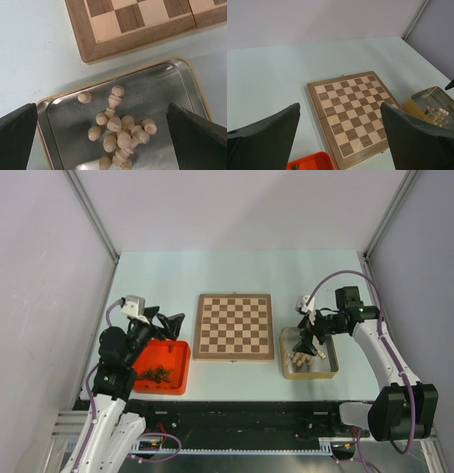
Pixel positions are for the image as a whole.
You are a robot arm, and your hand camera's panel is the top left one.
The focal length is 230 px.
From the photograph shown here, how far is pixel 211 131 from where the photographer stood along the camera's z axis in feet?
0.321

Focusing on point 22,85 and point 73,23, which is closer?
point 73,23

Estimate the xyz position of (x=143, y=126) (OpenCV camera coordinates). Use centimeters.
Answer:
(3.6, 4.9, 26.7)

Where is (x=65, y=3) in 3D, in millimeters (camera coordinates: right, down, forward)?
(-67, -112, 305)

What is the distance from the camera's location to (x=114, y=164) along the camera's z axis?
277 mm

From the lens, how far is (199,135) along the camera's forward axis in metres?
0.102

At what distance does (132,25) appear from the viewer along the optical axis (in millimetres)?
275

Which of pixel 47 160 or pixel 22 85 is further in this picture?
pixel 22 85

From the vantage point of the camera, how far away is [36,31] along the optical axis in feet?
1.000

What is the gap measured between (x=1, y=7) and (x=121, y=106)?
218 millimetres

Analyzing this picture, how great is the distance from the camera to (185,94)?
290 millimetres

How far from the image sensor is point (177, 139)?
0.132 metres

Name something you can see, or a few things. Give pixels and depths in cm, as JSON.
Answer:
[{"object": "gold tin", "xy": [178, 76], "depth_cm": 29.2}]

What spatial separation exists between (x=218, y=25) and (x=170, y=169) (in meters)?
0.189

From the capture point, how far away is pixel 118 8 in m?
0.277

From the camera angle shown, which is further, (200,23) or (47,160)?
(200,23)

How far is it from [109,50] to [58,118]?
0.110 metres

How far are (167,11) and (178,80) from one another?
86mm
